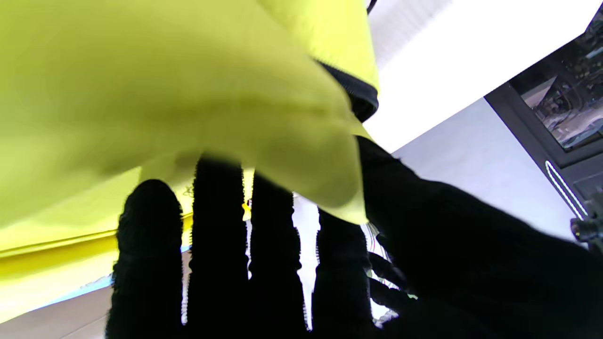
**How far does the camera sit from the surface at <451, 48>? Tell me briefly.**
Looks like 305 millimetres.

**Tell me which of the surface at <518, 48> and the surface at <504, 42> sits nearer to the lens. Tell me briefly.**
The surface at <504, 42>, I think.

**Looking at this photo, what's the depth of the surface at <558, 225>? Answer in a sentence.**
Its depth is about 776 millimetres.

**What is the depth value of the surface at <392, 64>? Tell me briefly.**
Roughly 268 millimetres.

**The surface at <431, 79> vs the surface at <532, 199>: is the first one nearer the camera? True or false?**
True.

**So how far is the surface at <504, 42> from the surface at <451, 48>? Tell me briefly.**
Looks like 150 millimetres.

**How long would a straight line from the surface at <532, 199> to the surface at <518, 48> be? Answer in a sentence.**
That's roughly 610 millimetres.

